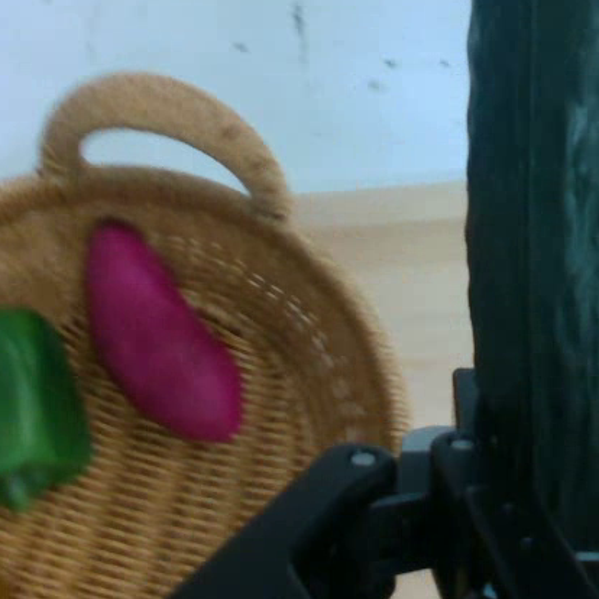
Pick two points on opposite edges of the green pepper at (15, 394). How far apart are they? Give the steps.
Real size ≈ 8.6 cm
Edge pixels: (15, 308), (15, 510)
Size in the image = 510 - 308 = 202 px
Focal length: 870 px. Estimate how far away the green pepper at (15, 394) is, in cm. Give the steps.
Depth = focal length · real size / size in the image = 870 · 8.6 / 202 = 37.0 cm
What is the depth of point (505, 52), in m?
0.13
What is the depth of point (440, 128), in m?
0.47
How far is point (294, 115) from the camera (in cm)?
47.7
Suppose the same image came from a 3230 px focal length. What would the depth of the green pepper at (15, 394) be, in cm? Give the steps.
Depth = focal length · real size / size in the image = 3230 · 8.6 / 202 = 137.5 cm
